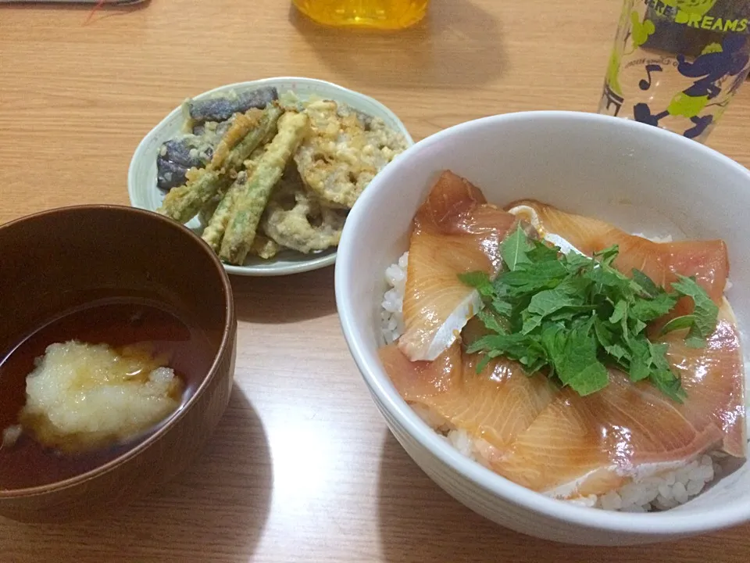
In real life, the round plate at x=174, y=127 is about fifteen centimetres long.
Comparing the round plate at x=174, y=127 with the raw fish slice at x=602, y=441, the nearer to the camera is the raw fish slice.
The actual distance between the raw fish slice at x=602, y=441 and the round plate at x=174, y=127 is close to thirty centimetres.
